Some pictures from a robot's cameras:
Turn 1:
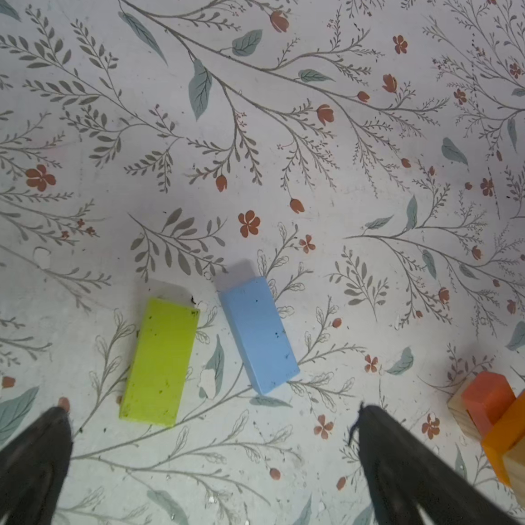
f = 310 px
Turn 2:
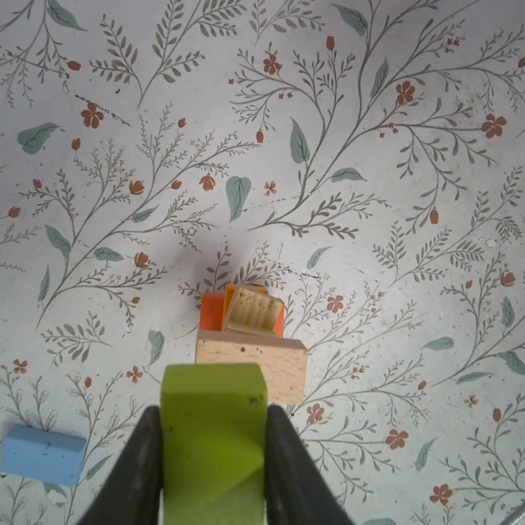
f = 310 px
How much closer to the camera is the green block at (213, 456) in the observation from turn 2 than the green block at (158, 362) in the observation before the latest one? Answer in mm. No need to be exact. 81 mm
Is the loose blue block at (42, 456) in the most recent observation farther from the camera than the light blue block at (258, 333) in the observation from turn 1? yes
